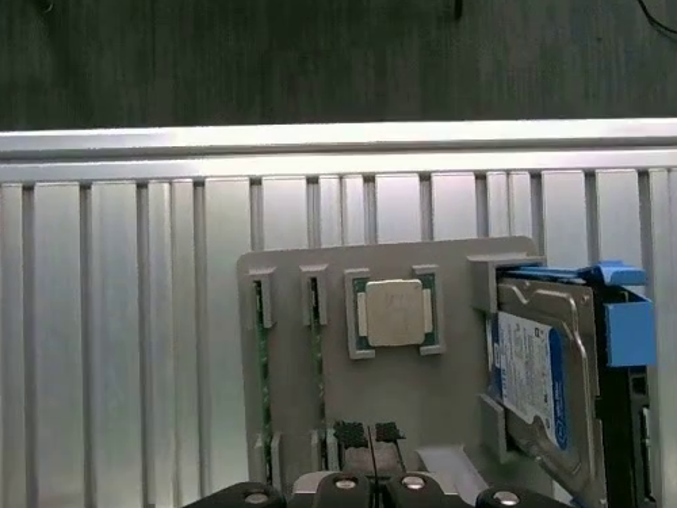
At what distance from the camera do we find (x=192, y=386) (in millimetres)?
370

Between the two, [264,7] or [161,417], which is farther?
[264,7]

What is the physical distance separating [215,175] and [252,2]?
3.328ft

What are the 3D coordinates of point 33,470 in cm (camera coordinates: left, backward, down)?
(20.9, -36.7, 14.8)

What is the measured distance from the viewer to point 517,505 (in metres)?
0.099

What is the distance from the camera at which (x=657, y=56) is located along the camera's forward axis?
1.278 m

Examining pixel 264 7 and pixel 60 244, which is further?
pixel 264 7

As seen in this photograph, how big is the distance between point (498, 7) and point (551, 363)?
4.004 feet

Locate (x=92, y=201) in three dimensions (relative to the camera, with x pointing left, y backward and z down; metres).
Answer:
(0.171, -0.370, -0.037)

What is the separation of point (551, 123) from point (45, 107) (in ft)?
3.894

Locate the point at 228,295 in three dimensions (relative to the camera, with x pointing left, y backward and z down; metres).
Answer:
(0.076, -0.371, 0.029)

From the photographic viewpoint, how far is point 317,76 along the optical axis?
123.0 cm

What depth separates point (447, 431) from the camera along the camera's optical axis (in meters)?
0.369

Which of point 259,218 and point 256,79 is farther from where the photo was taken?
point 256,79

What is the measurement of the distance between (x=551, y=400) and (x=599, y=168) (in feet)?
0.644

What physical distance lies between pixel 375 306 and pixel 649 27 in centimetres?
132.4

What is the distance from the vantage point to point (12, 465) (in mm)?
366

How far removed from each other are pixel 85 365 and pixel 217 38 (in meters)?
1.036

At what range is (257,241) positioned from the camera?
376 mm

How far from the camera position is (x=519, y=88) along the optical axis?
4.120 feet

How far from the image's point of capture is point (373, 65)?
123.8 centimetres
